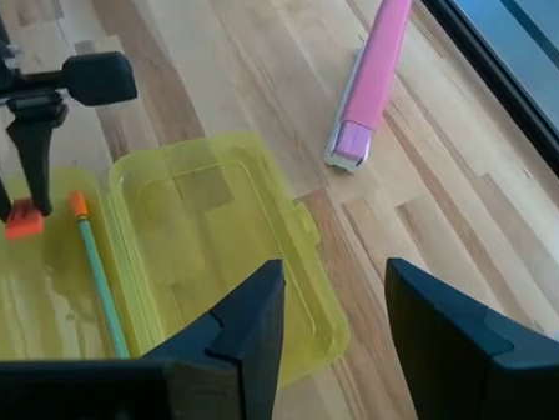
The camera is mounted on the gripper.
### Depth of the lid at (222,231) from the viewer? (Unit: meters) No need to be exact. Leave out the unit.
0.36

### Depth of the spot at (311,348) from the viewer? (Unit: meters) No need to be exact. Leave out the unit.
0.32

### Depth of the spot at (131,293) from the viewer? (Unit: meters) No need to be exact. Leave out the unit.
0.33

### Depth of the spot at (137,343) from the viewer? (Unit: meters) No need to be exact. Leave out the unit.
0.32

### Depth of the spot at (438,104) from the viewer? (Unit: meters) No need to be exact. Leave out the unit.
0.44

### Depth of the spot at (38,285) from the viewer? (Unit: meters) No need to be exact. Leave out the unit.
0.33

